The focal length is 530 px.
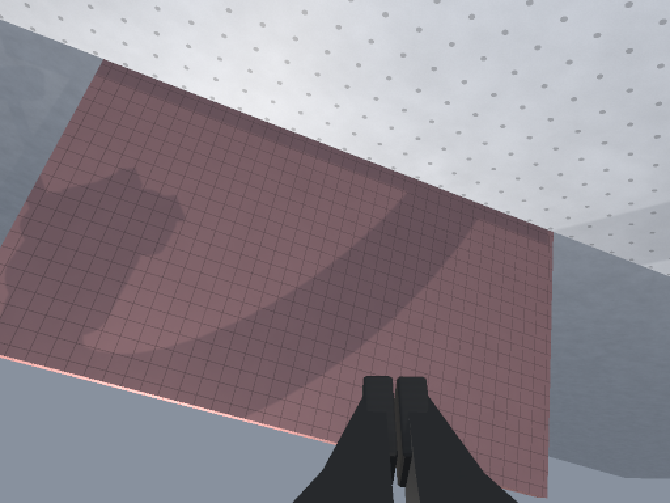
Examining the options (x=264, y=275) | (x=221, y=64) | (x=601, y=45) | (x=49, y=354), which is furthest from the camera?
(x=264, y=275)

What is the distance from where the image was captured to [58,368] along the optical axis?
1.749ft

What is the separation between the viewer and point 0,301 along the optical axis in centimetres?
53.9

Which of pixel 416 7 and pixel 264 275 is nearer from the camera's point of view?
pixel 416 7

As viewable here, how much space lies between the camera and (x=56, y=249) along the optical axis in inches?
22.63

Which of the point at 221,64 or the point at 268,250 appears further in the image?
the point at 268,250

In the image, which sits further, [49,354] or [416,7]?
[49,354]

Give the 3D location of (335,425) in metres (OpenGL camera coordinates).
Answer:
(0.001, -0.196, -0.601)

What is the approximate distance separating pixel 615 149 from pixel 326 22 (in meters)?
0.210

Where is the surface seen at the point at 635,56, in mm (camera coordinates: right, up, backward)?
(166, 107, -294)

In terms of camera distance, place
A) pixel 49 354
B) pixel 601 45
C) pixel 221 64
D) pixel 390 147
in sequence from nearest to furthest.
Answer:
pixel 601 45 → pixel 221 64 → pixel 390 147 → pixel 49 354

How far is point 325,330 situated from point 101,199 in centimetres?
30.1

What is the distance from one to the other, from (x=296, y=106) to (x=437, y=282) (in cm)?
39.8

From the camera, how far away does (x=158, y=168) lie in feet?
2.126

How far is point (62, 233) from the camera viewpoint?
58.3cm

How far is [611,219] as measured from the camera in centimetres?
42.9

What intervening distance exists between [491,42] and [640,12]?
2.92 inches

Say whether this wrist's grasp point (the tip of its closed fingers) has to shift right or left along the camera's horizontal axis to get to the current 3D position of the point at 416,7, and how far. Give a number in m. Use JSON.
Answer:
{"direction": "right", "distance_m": 0.031}

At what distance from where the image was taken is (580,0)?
10.68 inches

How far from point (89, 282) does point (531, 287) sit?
22.85 inches

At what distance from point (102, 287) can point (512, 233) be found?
56.2 cm

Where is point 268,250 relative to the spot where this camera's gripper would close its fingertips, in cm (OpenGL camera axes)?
(-9.5, 3.5, -52.5)

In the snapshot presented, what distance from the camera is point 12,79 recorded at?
5.214 ft

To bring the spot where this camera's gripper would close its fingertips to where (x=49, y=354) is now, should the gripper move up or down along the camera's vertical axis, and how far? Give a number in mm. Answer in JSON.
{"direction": "down", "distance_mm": 69}

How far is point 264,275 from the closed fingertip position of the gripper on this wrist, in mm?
521

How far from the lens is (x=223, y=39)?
0.344 m

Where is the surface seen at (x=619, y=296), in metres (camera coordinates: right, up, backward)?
(1.080, -0.171, -2.019)
